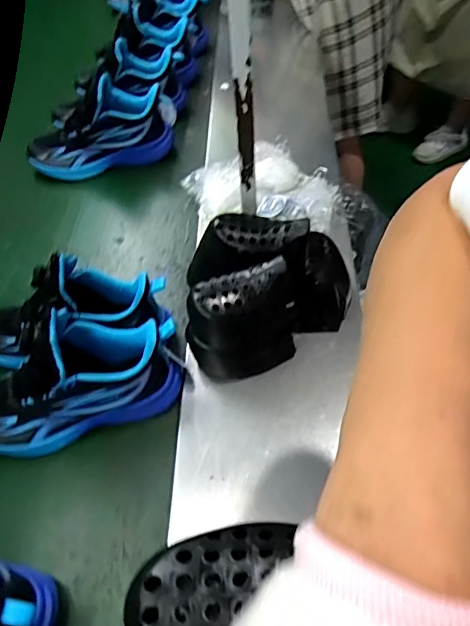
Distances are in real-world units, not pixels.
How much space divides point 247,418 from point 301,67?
3.481 ft

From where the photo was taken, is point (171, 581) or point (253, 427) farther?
point (253, 427)

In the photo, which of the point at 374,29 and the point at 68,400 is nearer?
the point at 68,400

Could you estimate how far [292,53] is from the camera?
127.7 cm

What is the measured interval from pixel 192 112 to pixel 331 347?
2.090 ft

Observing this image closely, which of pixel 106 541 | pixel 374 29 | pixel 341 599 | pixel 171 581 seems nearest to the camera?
pixel 341 599

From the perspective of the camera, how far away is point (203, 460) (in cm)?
56.8

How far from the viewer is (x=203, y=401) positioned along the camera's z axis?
0.610 m

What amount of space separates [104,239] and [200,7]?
68.8 cm

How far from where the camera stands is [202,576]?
10.87 inches

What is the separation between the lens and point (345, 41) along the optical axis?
124.6 cm

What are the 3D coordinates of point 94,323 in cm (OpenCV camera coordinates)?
(-16.7, 1.3, 57.8)

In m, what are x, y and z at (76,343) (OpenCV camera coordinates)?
(-0.195, 0.038, 0.596)

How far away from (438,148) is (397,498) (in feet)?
7.242

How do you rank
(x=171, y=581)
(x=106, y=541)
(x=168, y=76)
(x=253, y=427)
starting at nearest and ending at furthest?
(x=171, y=581), (x=106, y=541), (x=253, y=427), (x=168, y=76)

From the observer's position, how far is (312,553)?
15.8 cm

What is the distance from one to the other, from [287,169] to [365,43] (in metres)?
0.673

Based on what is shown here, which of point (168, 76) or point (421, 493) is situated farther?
point (168, 76)

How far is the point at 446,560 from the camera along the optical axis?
143mm

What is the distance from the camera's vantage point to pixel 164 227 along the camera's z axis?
0.825 metres

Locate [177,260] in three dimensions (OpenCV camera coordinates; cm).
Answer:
(-9.2, -8.4, 78.1)

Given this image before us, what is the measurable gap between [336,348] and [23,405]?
0.390 meters

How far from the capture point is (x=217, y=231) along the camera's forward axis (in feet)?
1.887
